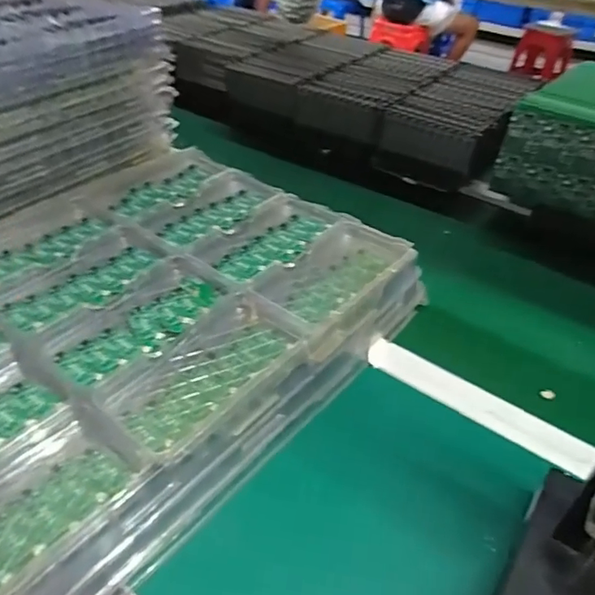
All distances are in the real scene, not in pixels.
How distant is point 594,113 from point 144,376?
664 millimetres

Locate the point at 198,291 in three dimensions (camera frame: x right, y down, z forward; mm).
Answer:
(-100, -6, 532)

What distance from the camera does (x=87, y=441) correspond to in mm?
405

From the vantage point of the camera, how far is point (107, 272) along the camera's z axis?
55.7cm

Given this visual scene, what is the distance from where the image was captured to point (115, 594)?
36.1 centimetres

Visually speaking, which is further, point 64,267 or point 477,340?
point 477,340

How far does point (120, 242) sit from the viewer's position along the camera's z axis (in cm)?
59.6

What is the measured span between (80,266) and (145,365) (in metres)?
0.17

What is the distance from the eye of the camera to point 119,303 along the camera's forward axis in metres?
0.52

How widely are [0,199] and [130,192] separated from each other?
159 millimetres

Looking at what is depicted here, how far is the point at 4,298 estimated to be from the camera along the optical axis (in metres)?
0.52

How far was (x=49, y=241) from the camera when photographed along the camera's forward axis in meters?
0.60

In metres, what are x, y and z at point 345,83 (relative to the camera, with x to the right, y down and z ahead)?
(0.087, -0.393, 0.961)

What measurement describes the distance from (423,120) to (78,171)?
0.54 metres

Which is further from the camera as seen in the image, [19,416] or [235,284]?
[235,284]

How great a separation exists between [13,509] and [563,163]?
76.9cm

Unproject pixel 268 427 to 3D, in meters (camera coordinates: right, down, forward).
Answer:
(-0.025, 0.111, 0.447)

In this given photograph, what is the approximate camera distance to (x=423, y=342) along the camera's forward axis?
68.6cm

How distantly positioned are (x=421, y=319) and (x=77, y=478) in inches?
18.37

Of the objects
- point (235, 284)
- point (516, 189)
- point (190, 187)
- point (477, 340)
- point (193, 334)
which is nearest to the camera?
point (193, 334)

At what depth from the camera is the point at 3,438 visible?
0.40m

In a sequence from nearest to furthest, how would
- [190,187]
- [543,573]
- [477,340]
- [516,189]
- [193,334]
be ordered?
1. [543,573]
2. [193,334]
3. [477,340]
4. [190,187]
5. [516,189]

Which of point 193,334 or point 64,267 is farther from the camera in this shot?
point 64,267
